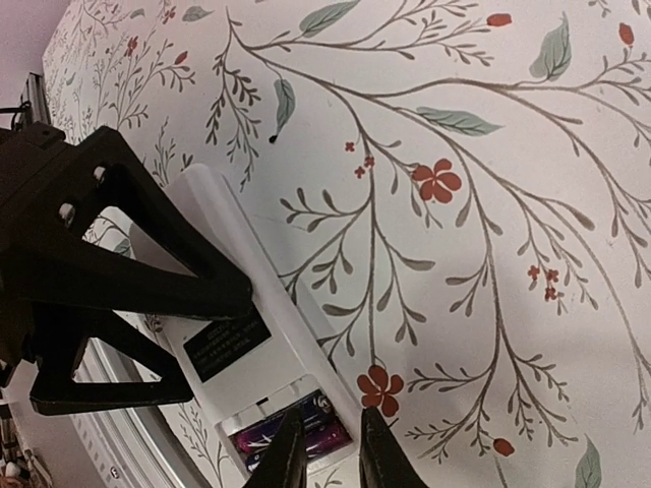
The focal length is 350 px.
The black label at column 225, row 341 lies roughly 4.8 cm from the fingertips.
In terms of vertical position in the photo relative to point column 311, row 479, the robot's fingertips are further up.
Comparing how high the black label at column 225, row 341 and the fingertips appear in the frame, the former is higher.
